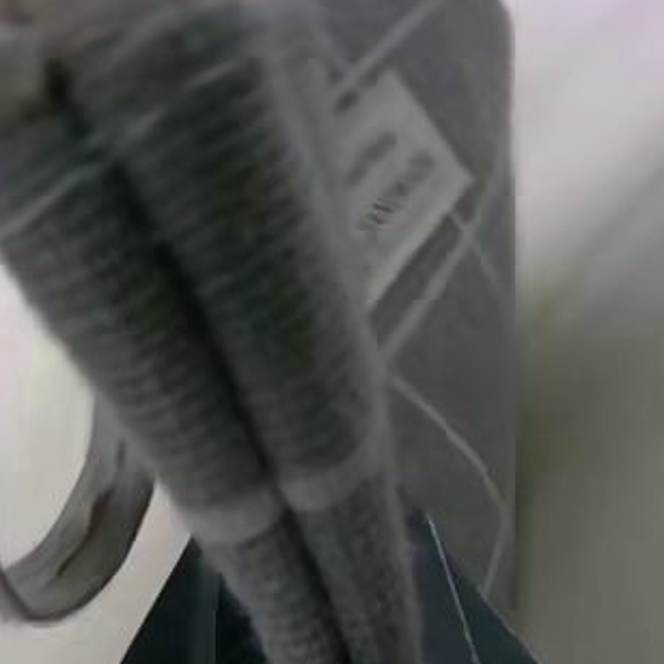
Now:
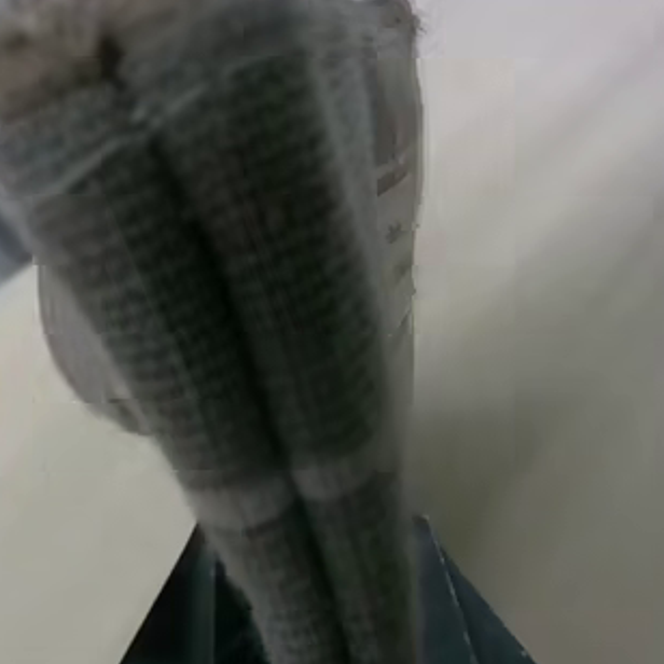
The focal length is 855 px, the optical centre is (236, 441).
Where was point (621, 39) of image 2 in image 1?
out of view
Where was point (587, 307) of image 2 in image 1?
out of view
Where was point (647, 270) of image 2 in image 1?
out of view
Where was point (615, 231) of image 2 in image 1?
out of view
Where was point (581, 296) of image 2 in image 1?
out of view
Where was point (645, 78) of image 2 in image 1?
out of view
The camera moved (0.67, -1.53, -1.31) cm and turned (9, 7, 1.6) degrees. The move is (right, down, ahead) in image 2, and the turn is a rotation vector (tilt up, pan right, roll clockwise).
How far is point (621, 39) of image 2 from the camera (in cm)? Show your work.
Same point in image 1: out of view, so can't triangulate
Depth by eye ≈ 34.3 cm
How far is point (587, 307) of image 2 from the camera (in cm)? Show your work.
Same point in image 1: out of view, so can't triangulate
Depth by eye ≈ 23.1 cm
